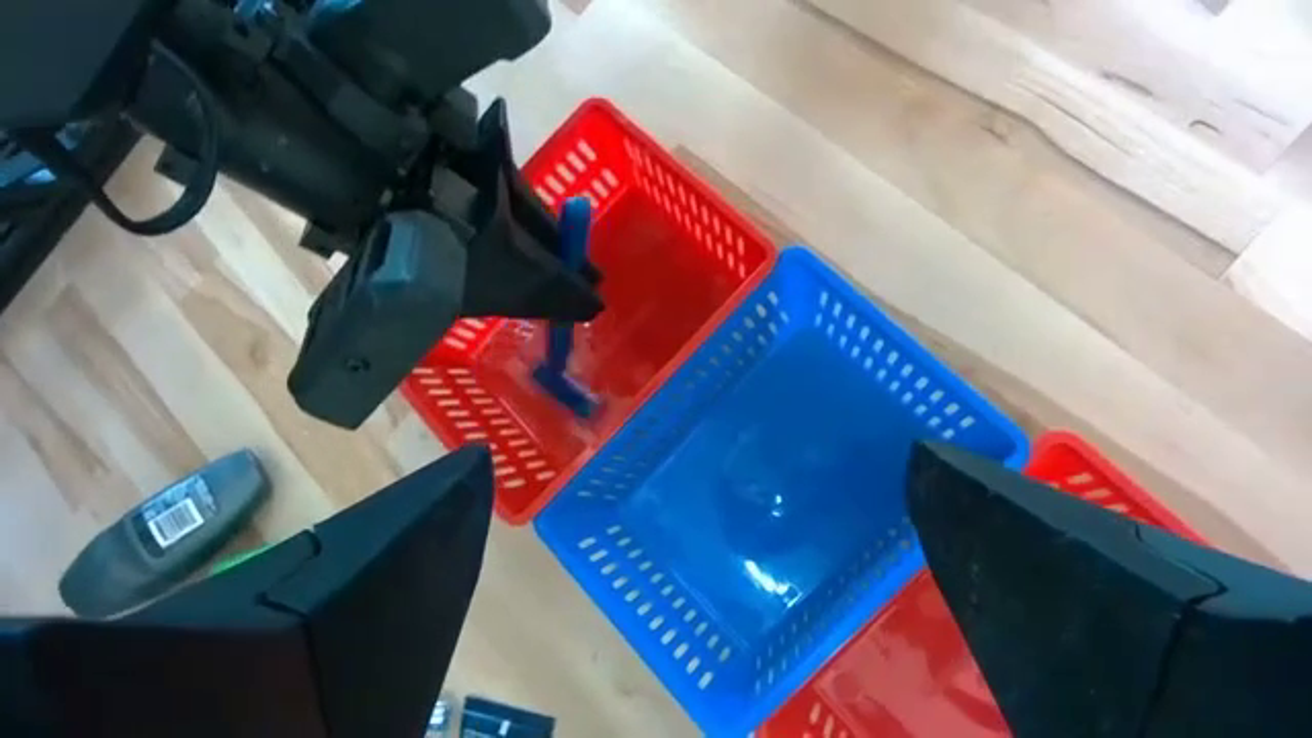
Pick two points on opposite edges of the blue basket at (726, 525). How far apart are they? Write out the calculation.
Actual size: about 15.0 cm
Opposite edges: (630, 639), (915, 344)
Apparent size = sqrt((915 - 630)^2 + (639 - 344)^2) = 410 px
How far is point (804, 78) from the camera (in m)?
0.33
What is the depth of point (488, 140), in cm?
23.5
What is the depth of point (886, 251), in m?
0.30
